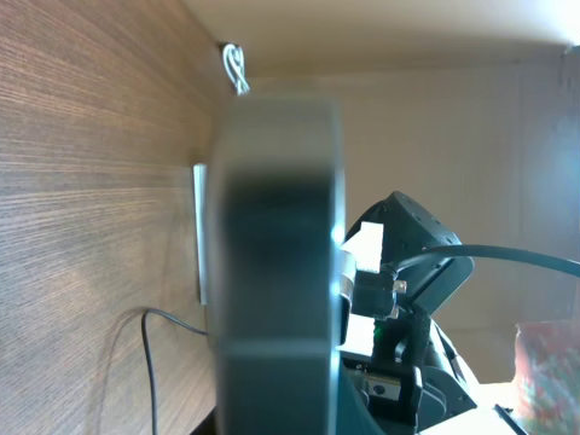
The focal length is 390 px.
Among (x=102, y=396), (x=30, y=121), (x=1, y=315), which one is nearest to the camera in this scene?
(x=1, y=315)

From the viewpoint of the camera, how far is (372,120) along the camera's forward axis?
2.982 feet

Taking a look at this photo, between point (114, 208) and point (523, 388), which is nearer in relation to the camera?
point (114, 208)

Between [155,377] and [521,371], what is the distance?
9.398 ft

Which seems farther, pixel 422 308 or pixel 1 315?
pixel 422 308

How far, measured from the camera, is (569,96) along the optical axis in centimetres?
88.0

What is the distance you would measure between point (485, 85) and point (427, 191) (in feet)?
0.900

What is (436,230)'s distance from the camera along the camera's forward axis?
0.251m

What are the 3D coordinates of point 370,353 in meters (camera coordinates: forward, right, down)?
(0.205, 0.042, 0.072)

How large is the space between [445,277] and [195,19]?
509 millimetres

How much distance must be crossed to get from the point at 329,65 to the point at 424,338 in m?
0.730

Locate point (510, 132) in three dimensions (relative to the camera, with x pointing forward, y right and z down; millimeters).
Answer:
(899, 514, -199)

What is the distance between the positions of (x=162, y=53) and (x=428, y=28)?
1.580 ft

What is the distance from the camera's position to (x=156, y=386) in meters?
0.409

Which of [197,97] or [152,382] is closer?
[152,382]

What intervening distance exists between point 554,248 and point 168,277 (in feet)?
2.988

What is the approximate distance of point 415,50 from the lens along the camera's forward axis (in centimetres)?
79.2

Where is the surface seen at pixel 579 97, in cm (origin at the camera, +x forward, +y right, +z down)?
(87.8, 66.4, -27.6)

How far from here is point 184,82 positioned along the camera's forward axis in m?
0.519

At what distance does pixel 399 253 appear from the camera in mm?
241

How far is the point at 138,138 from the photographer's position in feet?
1.268

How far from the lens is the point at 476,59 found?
2.842 feet

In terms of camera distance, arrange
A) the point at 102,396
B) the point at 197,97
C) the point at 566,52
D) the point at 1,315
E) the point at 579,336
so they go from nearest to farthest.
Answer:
1. the point at 1,315
2. the point at 102,396
3. the point at 197,97
4. the point at 566,52
5. the point at 579,336
